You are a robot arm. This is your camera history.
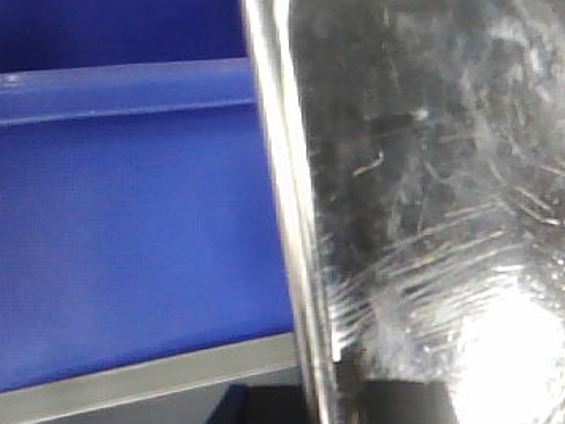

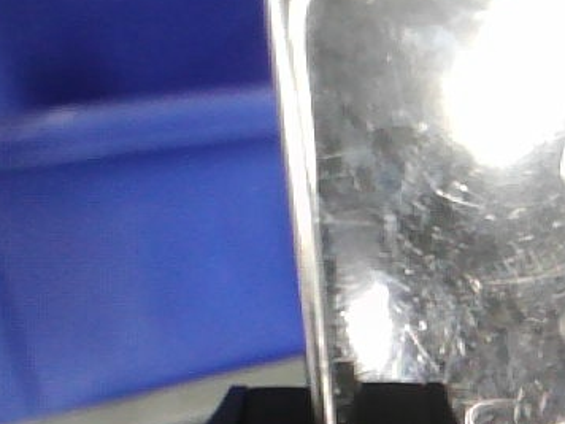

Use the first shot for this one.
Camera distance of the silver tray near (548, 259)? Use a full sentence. From the lens, the silver tray near (548, 259) is about 141 mm away.
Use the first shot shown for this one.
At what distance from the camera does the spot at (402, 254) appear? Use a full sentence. The spot at (402, 254) sits 131 mm from the camera.
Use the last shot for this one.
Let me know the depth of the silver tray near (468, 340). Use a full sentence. The silver tray near (468, 340) has a depth from the camera of 144 mm.
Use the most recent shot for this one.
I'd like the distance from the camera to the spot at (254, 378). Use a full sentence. The distance between the lens and the spot at (254, 378) is 409 mm.
